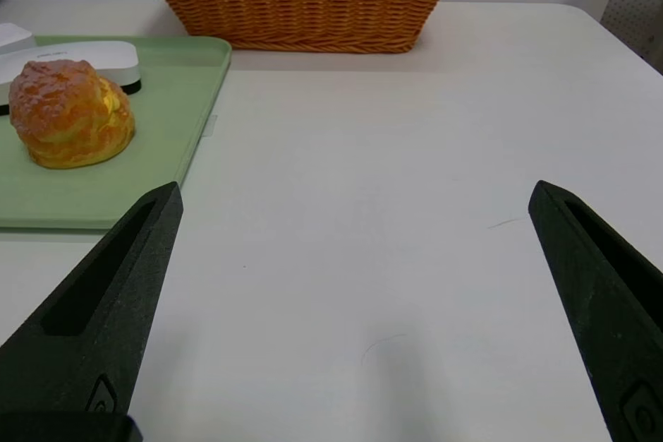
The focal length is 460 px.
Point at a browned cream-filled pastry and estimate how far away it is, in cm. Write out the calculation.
Position in the image: (71, 115)
Opposite edges: (69, 60), (74, 166)
Apparent size = sqrt((74 - 69)^2 + (166 - 60)^2) = 106 px
Real size: about 6.9 cm
Distance = focal length * real size / apparent size = 460 * 6.9 / 106 = 29.9 cm
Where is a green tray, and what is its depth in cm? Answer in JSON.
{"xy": [80, 198], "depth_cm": 28.4}
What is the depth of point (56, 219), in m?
0.26
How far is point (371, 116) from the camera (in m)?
0.36
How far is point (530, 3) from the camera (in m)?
0.56
